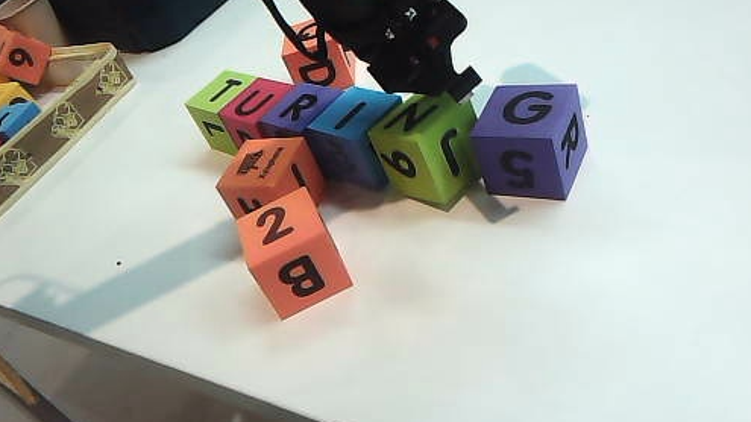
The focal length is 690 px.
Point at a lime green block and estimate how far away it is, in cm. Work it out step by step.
Position in the image: (205, 105)
Opposite edges: (207, 140), (225, 71)
Apparent span = √((225 − 207)² + (140 − 71)²) = 71 px
Actual span ≈ 6.2 cm
Distance from the camera = focal length × actual span ÷ apparent span = 690 × 6.2 ÷ 71 = 60.3 cm
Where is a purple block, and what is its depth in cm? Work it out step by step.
Position in the image: (528, 138)
Opposite edges: (472, 142), (586, 142)
Apparent span = 586 − 472 = 114 px
Actual span ≈ 7.1 cm
Distance from the camera = focal length × actual span ÷ apparent span = 690 × 7.1 ÷ 114 = 43.0 cm
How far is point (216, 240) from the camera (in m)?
0.518
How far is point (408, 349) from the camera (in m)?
0.379
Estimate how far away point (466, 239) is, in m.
0.423
